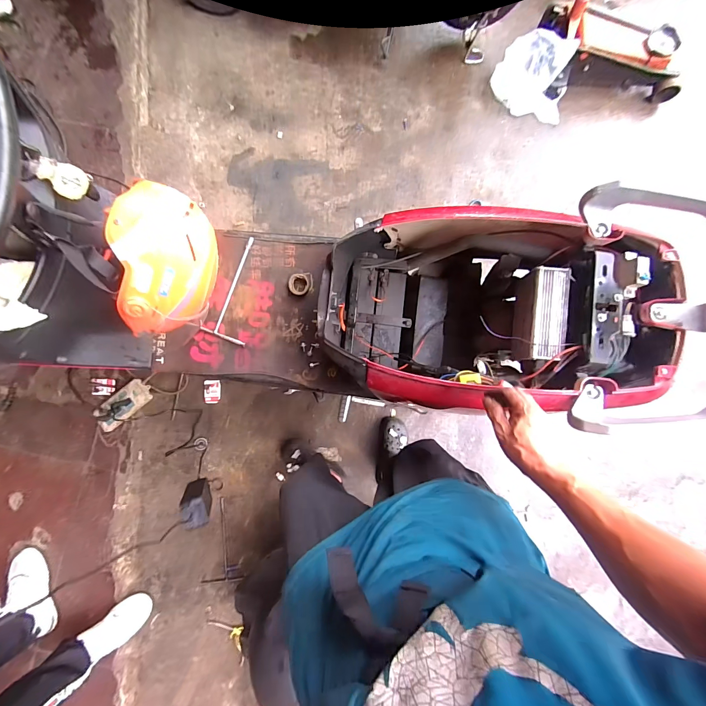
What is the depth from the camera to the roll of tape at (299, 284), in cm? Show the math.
Edges: (287, 284), (312, 284)
True size across the view ≈ 6.2 cm
Size in the image = 312 - 287 = 25 px
Focal length ≈ 330 px
Distance = focal length * true size / size in the image = 330 * 6.2 / 25 = 81.8 cm
